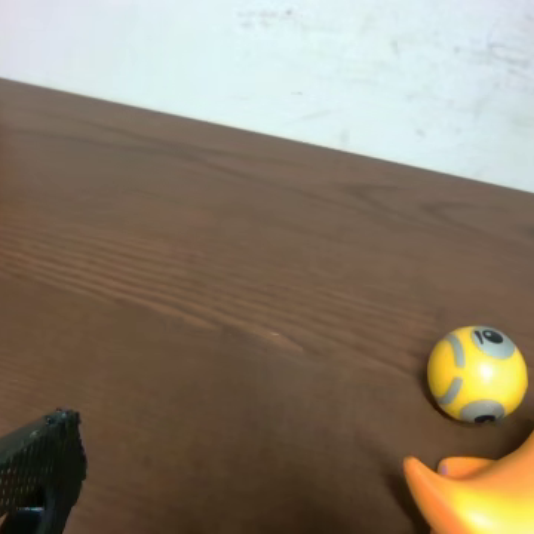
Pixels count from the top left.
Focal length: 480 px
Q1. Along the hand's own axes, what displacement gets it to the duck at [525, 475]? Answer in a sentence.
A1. The TCP reaches the duck at [525, 475] after a tool-frame translation of 9.8 cm right, 10.4 cm down and 8.0 cm forward.

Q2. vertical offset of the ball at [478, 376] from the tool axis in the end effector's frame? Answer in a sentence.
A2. For the arm to point straight at the ball at [478, 376], its up/down shift in the tool frame is 10.2 cm down.

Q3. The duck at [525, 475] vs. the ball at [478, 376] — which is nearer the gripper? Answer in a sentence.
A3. If you compare the duck at [525, 475] and the ball at [478, 376], the one nearest the gripper jaws is the duck.

